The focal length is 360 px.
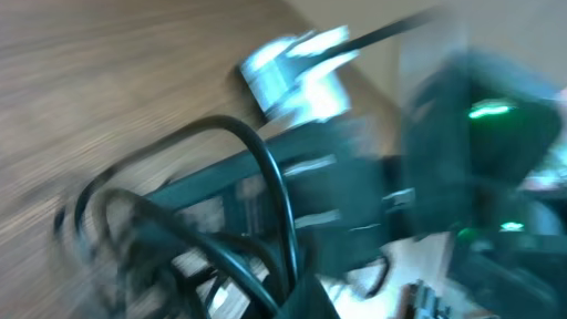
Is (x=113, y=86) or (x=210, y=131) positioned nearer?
(x=113, y=86)

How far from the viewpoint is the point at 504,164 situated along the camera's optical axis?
0.644 ft

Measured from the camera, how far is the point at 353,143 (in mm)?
143

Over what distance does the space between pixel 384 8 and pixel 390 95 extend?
0.175m

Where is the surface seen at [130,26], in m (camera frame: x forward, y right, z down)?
(0.454, -0.191, -0.166)

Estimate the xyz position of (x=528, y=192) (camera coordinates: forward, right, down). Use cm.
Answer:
(21.1, 14.9, 2.0)

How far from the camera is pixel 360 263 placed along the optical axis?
0.474 ft

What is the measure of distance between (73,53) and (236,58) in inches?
8.62

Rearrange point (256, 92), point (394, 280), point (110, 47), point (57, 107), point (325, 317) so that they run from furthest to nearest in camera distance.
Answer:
point (394, 280)
point (110, 47)
point (57, 107)
point (256, 92)
point (325, 317)

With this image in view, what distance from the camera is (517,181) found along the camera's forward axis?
20.0cm

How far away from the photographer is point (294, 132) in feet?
0.473

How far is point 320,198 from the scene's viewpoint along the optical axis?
14.2cm

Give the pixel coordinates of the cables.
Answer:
[267, 182]

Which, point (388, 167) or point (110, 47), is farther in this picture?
point (110, 47)

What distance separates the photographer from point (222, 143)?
0.427m

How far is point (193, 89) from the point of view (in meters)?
0.453

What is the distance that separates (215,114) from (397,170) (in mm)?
284

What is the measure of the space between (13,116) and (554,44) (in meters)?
0.761
